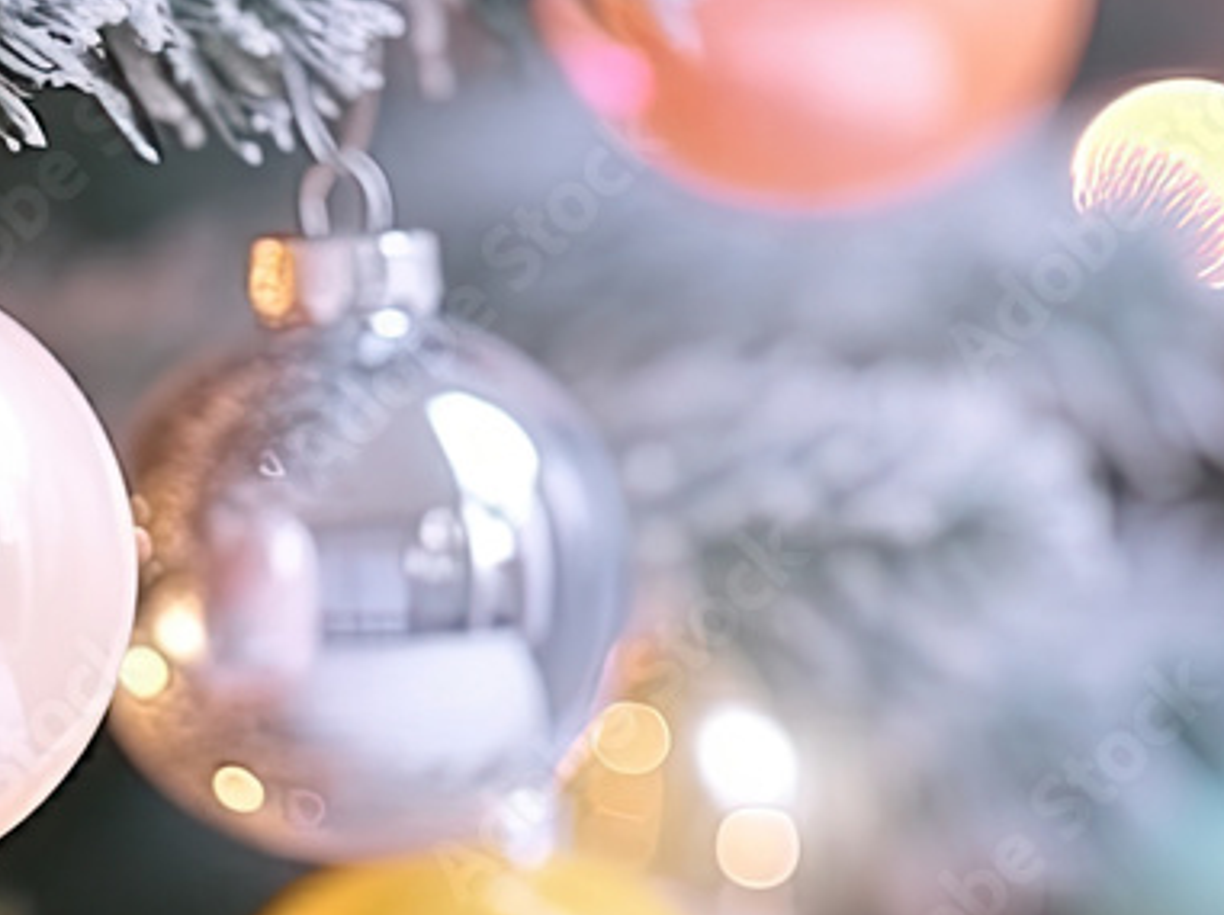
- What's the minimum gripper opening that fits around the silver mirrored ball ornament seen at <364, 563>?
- 6.4 centimetres
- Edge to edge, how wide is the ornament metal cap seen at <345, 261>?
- 2.0 centimetres
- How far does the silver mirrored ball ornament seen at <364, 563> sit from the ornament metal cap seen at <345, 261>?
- 3.8 centimetres
